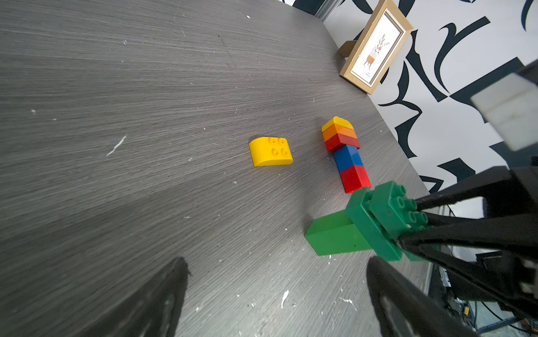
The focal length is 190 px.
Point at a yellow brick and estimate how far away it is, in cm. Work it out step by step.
Pixel: (269, 149)
Edges: (270, 137), (271, 165)
Size in pixels = √((271 − 270)² + (165 − 137)²) = 28 px
Actual size ≈ 3.5 cm
Depth = focal length × actual size ÷ size in pixels = 190 × 3.5 ÷ 28 = 23.8 cm
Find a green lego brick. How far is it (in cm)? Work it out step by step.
Pixel: (393, 208)
Edges: (380, 222), (411, 199)
Size in pixels = √((411 − 380)² + (222 − 199)²) = 39 px
Actual size ≈ 3.5 cm
Depth = focal length × actual size ÷ size in pixels = 190 × 3.5 ÷ 39 = 17.1 cm
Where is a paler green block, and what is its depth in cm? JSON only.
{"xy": [333, 235], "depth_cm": 20.9}
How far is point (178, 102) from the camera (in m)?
0.220
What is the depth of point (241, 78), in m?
0.303
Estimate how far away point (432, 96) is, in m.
0.583
